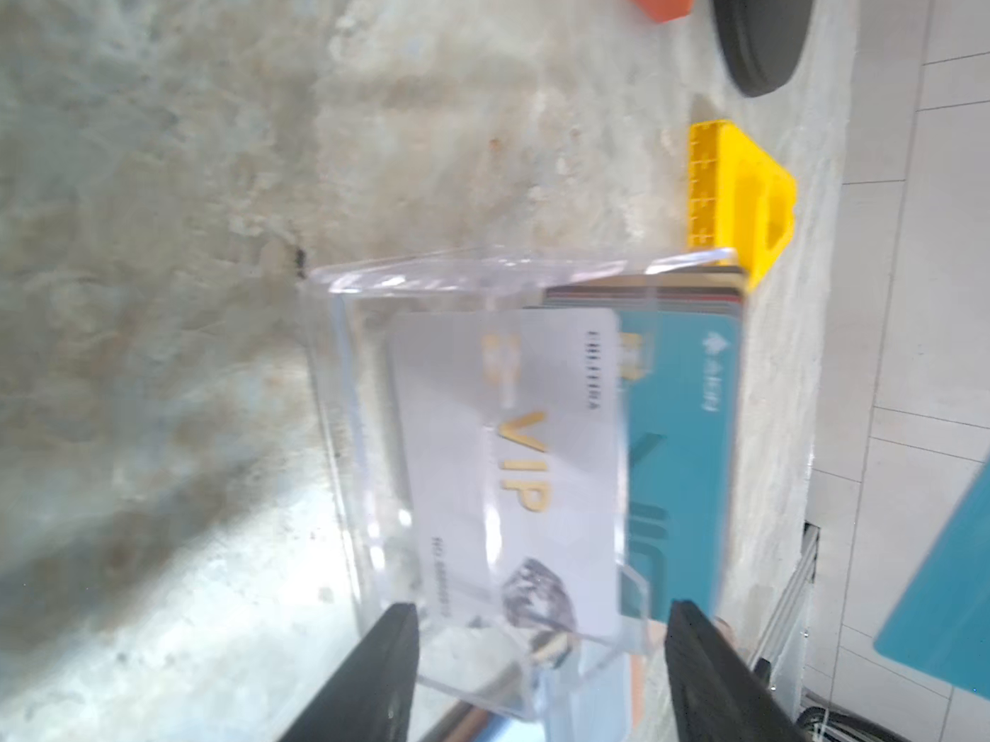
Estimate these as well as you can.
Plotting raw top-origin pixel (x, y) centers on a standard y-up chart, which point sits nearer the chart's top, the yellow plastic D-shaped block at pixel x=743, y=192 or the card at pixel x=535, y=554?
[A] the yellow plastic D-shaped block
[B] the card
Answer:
[B] the card
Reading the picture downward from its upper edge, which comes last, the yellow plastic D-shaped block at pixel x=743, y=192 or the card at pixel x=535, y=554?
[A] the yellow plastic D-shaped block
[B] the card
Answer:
[B] the card
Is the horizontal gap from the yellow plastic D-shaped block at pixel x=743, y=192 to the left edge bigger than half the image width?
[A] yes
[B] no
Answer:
[A] yes
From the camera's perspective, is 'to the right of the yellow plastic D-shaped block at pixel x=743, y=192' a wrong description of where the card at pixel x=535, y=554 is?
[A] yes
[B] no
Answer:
[A] yes
